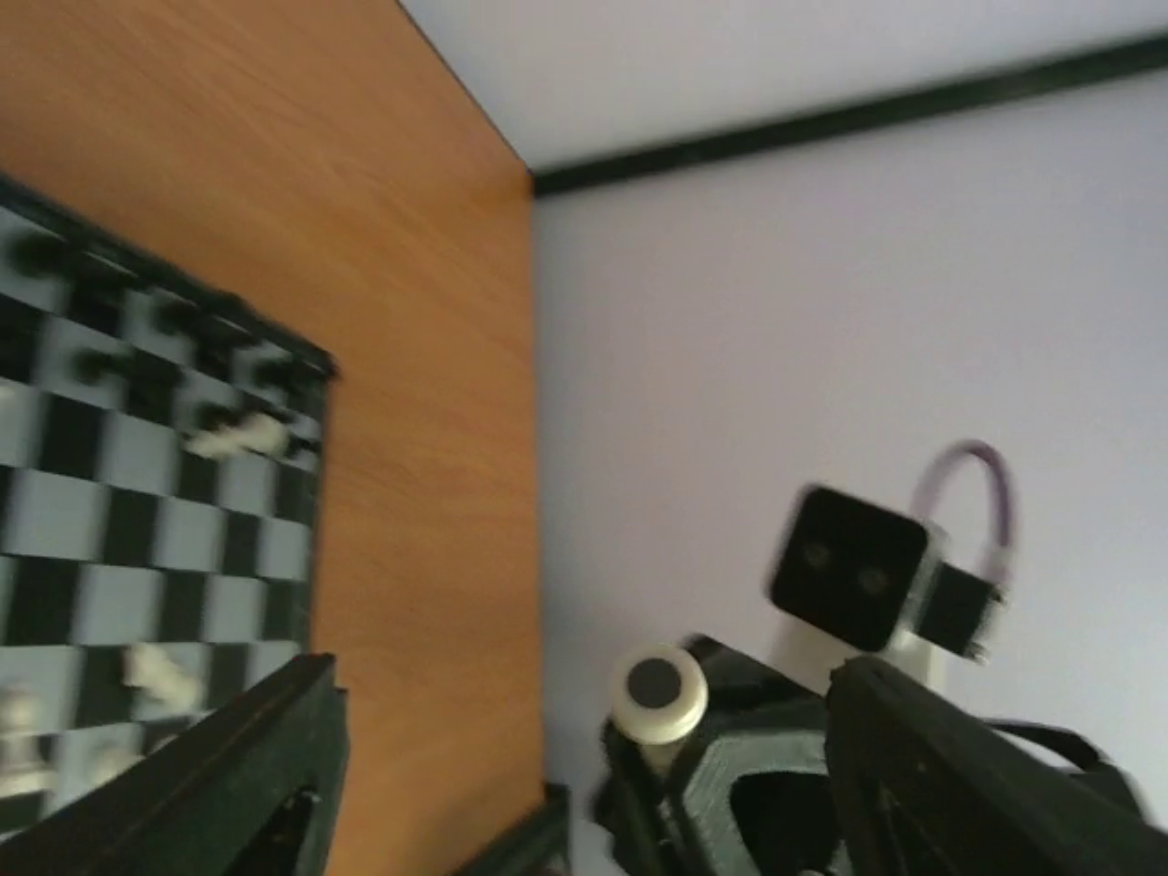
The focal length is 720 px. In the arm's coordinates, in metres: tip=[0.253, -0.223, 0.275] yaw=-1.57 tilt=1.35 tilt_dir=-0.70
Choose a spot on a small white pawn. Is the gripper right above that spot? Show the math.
Small white pawn: pixel (152, 670)
Spot straight below the gripper: left of the picture
Gap right in the picture ≈ 0.137 m
Gap up in the picture ≈ 0.023 m
Picture right, in the arm's axes = (cos(yaw), sin(yaw)) = (cos(-1.57), sin(-1.57)) = (0.001, -1.000)
Picture up, in the arm's axes = (-sin(yaw), cos(yaw)) = (1.000, 0.001)
Move = gap right · picture right + gap up · picture up = 0.137 · (0.001, -1.000) + 0.023 · (1.000, 0.001) = (0.023, -0.137) m
Target = tip + move = (0.253, -0.223) + (0.023, -0.137) = (0.276, -0.360) m
Distance to move = √(0.023² + (-0.137)²) = 0.139 m
Lined up (within 0.02 m)? 0.139 ≥ 0.02, so no
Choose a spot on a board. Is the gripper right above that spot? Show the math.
Board: pixel (135, 539)
Spot straight below the gripper: left of the picture
Gap right in the picture ≈ 0.119 m
Gap up in the picture ≈ 0.076 m
Picture right, in the arm's axes = (cos(yaw), sin(yaw)) = (cos(-1.57), sin(-1.57)) = (0.001, -1.000)
Picture up, in the arm's axes = (-sin(yaw), cos(yaw)) = (1.000, 0.001)
Move = gap right · picture right + gap up · picture up = 0.119 · (0.001, -1.000) + 0.076 · (1.000, 0.001) = (0.076, -0.119) m
Target = tip + move = (0.253, -0.223) + (0.076, -0.119) = (0.329, -0.342) m
Distance to move = √(0.076² + (-0.119)²) = 0.141 m
Lined up (within 0.02 m)? 0.141 ≥ 0.02, so no
